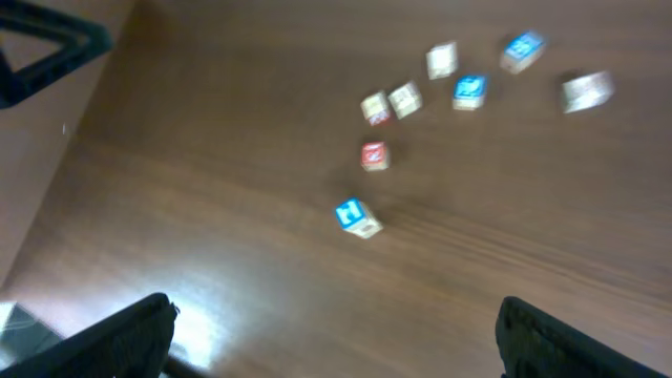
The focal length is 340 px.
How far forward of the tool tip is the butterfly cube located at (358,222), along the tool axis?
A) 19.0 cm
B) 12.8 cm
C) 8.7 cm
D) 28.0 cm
D

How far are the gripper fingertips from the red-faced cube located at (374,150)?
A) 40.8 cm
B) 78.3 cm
A

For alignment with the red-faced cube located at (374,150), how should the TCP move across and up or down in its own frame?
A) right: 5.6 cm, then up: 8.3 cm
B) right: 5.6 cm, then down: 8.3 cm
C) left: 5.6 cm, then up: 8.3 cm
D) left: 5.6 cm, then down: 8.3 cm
B

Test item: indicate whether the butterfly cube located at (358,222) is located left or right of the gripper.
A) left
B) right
B

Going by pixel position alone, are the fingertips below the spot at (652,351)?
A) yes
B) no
B

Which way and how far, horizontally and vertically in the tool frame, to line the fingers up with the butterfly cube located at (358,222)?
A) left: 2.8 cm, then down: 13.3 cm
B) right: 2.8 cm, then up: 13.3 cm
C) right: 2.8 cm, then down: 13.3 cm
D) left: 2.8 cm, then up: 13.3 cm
C

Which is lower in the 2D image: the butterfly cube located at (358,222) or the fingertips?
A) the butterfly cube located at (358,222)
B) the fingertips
B

